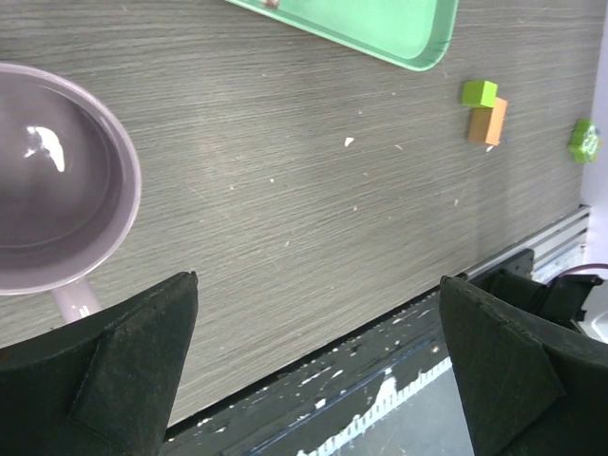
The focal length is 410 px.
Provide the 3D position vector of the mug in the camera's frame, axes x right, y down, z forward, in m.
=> (-0.164, -0.031, 0.228)
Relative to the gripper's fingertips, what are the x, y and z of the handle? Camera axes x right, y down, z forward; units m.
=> (-0.111, 0.014, 0.038)
